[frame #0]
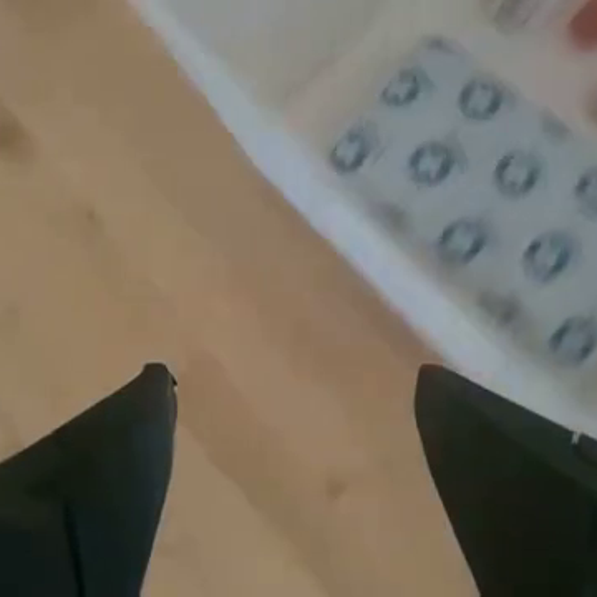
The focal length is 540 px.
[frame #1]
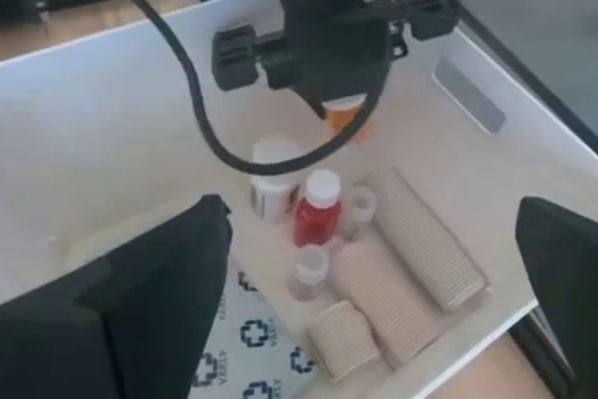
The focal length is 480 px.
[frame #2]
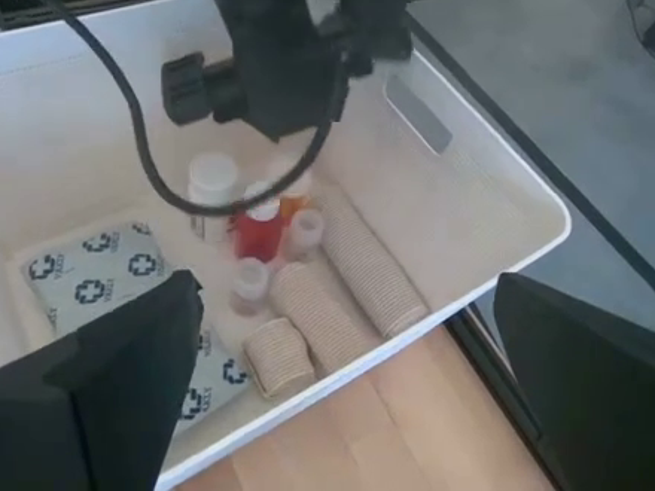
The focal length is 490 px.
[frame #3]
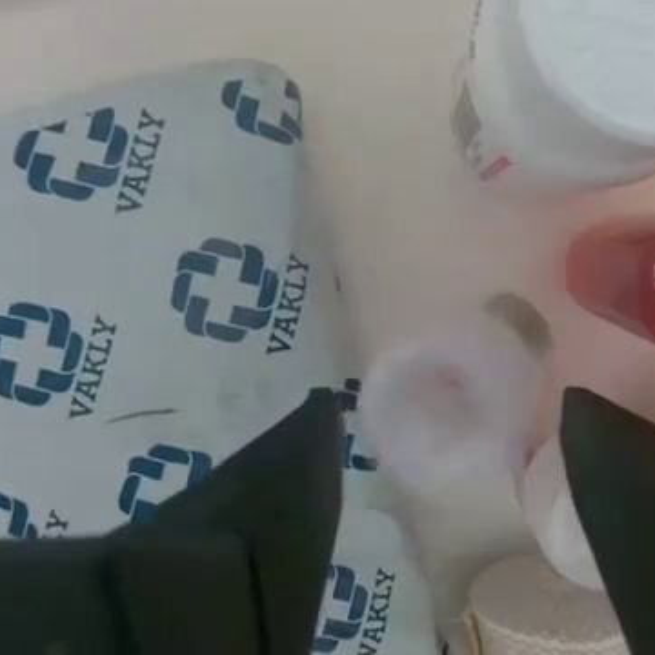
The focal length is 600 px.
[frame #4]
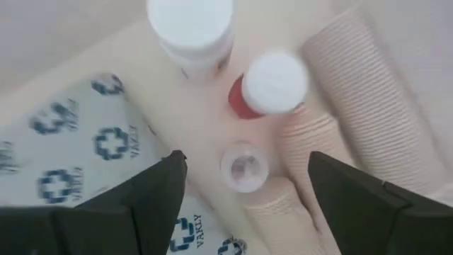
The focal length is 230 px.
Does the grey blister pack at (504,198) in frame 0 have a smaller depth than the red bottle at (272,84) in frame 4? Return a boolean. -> False
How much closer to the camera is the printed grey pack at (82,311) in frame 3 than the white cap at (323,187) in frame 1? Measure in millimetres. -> 286 mm
